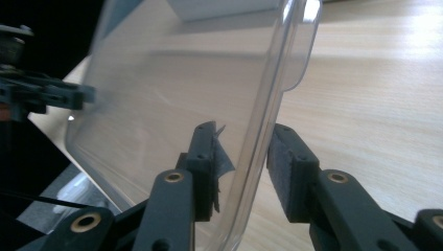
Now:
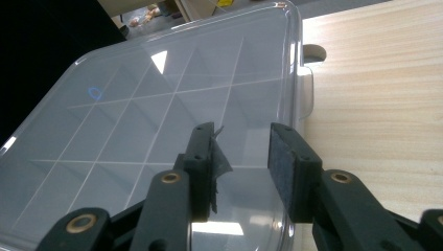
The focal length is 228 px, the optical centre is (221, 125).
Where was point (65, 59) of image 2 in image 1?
out of view
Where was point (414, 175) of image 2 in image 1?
out of view
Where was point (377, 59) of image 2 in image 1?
out of view
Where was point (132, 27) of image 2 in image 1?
out of view
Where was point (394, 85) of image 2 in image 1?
out of view
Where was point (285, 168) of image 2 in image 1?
on the gripper
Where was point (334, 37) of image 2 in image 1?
out of view
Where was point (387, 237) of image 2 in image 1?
on the gripper
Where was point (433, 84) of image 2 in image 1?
out of view
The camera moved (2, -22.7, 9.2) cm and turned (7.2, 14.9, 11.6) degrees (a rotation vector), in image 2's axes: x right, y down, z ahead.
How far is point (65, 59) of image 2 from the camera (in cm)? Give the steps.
Match in image 1: out of view, so can't triangulate
Depth ≈ 105.9 cm
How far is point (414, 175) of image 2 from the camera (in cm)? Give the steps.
Match in image 1: out of view, so can't triangulate
Depth ≈ 16.7 cm
